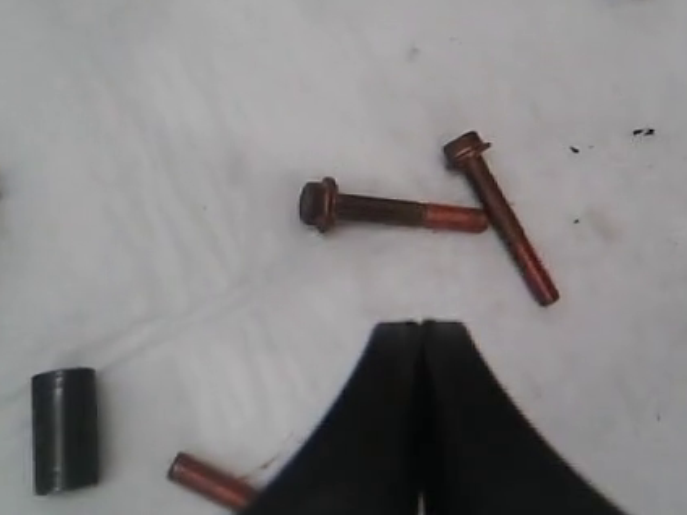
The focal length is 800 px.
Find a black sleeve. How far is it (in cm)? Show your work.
Location: (64, 428)
Opposite edges: (64, 370), (67, 491)
Size in the image = sqrt((67 - 64)**2 + (491 - 370)**2) = 121 px
Actual size ~ 3.3 cm
Depth = focal length * actual size / size in the image = 800 * 3.3 / 121 = 21.8 cm
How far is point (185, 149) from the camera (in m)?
0.281
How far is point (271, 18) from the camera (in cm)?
31.0
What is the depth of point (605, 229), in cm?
33.4
